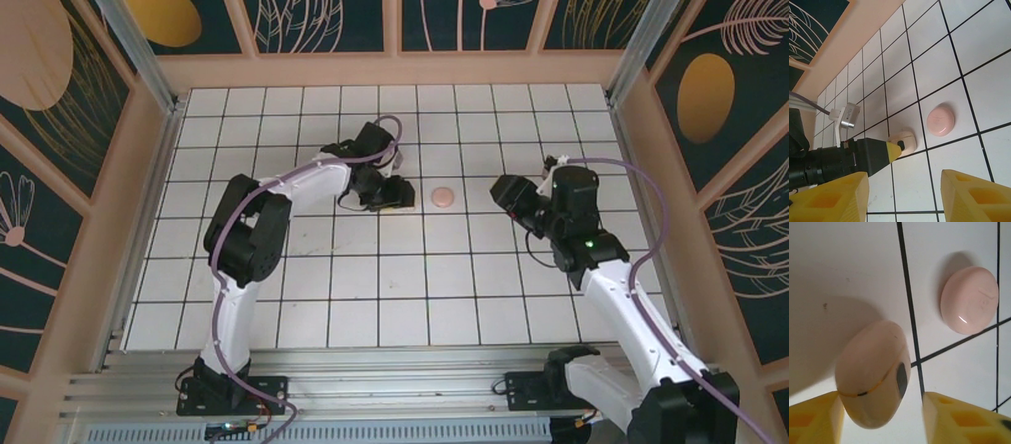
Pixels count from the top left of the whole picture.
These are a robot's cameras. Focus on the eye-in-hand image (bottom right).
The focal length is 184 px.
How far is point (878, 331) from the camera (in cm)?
9.1
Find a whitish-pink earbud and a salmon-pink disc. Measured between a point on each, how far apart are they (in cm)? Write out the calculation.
Whitish-pink earbud: at (872, 375), depth ≈ 7.6 cm
Salmon-pink disc: at (969, 299), depth ≈ 12.1 cm
Gap in the image plane ≈ 7.4 cm
Depth gap = 12.1 − 7.6 = 4.5 cm
Total distance = √(gap in the image plane² + depth gap²) = √(7.4² + 4.5²) = 8.7 cm
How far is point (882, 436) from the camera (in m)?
0.135
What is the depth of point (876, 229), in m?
0.103
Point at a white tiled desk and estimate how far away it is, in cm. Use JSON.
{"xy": [803, 277], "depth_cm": 9.0}
